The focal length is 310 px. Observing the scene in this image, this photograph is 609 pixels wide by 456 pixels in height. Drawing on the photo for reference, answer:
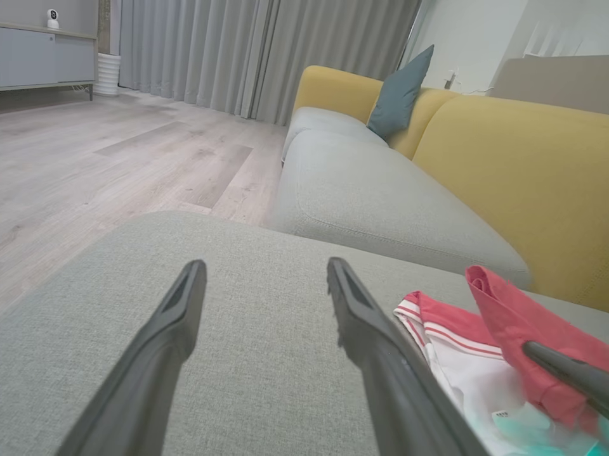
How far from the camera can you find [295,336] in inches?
10.75

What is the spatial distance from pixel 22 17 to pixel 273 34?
219.6 cm

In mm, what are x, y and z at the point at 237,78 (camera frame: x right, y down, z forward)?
(-742, -1662, 3421)

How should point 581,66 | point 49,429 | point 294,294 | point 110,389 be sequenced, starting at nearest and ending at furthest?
point 110,389, point 49,429, point 294,294, point 581,66

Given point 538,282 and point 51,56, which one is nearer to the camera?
point 538,282

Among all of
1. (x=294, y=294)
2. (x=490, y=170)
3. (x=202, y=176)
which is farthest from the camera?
(x=202, y=176)

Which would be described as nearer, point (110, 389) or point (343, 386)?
point (110, 389)

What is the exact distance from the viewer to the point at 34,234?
823 mm

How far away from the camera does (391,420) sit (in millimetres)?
63

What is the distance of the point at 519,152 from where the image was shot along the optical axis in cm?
93.4

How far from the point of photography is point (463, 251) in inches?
26.79

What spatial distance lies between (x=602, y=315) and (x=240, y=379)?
23.04 inches

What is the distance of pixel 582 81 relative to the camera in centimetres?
119.7

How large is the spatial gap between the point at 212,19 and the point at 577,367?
3.90 m

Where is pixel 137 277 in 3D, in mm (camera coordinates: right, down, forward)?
(-168, 50, 294)

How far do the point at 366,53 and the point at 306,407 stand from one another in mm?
3780

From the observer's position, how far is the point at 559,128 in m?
0.85

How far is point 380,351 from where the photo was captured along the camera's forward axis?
72 millimetres

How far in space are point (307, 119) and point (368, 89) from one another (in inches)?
37.89

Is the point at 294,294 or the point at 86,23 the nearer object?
the point at 294,294

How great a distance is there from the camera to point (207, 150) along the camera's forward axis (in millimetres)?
2037

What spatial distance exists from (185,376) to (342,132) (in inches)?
61.62

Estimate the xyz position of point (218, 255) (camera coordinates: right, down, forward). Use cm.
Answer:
(-10.3, 3.3, 36.2)
